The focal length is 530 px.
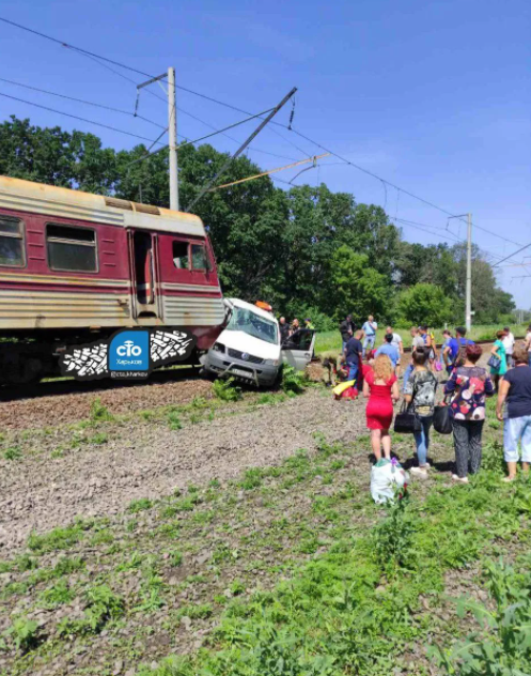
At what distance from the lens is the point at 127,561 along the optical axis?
4805 mm

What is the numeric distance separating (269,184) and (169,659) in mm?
47903

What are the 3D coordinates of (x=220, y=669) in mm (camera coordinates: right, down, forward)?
(-286, 2104, 3369)

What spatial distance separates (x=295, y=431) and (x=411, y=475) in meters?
2.71

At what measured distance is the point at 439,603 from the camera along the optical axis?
13.3ft

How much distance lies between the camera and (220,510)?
5902mm

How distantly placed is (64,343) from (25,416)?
6.59 ft

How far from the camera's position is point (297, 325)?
59.6ft

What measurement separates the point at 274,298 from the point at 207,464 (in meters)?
41.8

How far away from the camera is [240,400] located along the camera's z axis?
12.1 meters

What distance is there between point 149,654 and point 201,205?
42057mm

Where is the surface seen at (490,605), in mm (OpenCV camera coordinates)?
(1730, 2053, 4062)

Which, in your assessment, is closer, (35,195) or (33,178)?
(35,195)

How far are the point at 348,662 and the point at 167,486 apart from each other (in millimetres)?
3691

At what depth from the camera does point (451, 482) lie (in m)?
6.69

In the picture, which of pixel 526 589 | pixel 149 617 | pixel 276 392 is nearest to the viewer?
pixel 526 589

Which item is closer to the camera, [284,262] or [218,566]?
[218,566]

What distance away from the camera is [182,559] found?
4.82 m

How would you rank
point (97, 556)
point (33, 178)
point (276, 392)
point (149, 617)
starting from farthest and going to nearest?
1. point (33, 178)
2. point (276, 392)
3. point (97, 556)
4. point (149, 617)

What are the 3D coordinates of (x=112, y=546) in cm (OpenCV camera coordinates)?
(-146, 198, 505)

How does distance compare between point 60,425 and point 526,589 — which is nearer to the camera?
point 526,589

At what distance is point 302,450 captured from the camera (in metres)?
8.02

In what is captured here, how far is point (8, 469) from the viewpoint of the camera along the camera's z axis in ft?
23.4
